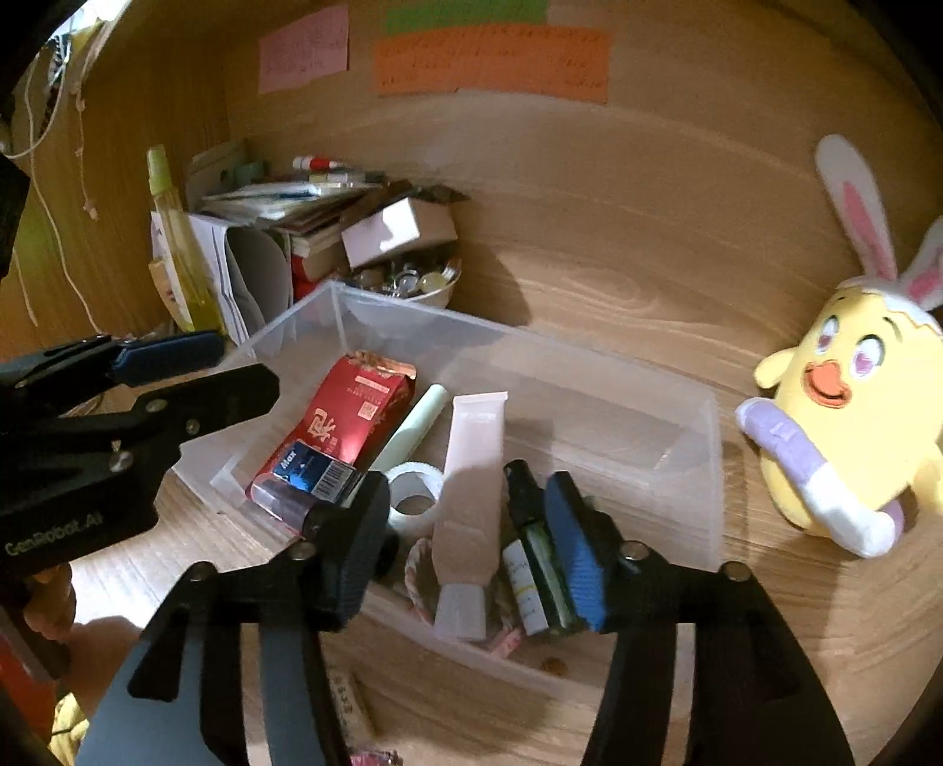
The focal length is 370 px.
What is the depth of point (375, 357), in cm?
25.2
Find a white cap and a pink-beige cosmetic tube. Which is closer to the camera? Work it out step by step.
White cap: at (460, 615), depth ≈ 12.8 cm
Pink-beige cosmetic tube: at (466, 535), depth ≈ 15.6 cm
Compare the depths: 12.8 < 15.6
Closer to the camera: white cap
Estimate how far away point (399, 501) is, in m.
0.193
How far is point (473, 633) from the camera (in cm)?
12.3
